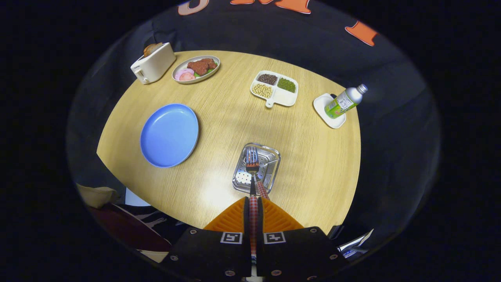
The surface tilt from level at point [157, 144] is 3°.
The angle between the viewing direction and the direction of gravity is 18°.
